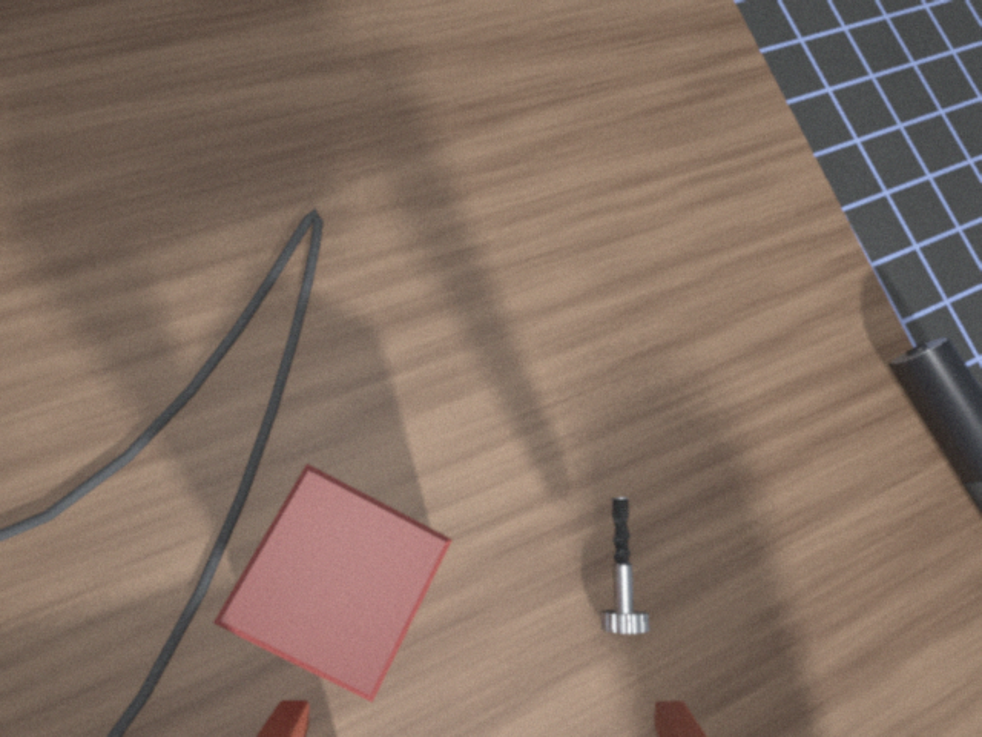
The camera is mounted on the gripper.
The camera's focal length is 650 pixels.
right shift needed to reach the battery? Yes
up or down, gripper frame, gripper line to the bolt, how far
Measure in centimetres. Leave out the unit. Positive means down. -1.8
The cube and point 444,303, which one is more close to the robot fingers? cube
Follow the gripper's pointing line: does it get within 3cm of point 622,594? No
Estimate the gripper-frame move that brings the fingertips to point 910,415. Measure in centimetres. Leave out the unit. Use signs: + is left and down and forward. -15.9, -5.9, 8.7
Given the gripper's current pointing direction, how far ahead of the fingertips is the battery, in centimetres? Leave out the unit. 7.1
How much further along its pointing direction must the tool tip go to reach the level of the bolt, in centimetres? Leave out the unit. 3.6
